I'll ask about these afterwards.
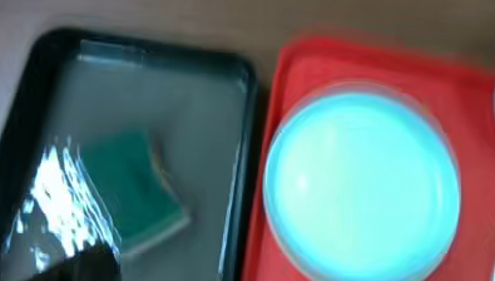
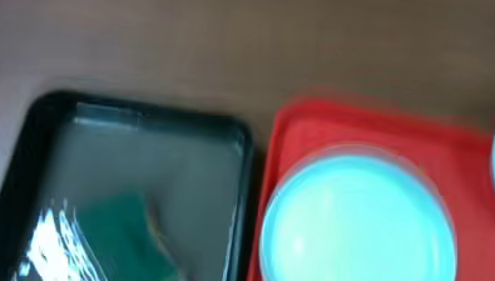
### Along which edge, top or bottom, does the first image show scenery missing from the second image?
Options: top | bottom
bottom

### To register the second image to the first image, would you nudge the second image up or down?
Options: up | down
up

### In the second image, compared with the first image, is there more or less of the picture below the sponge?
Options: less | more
less

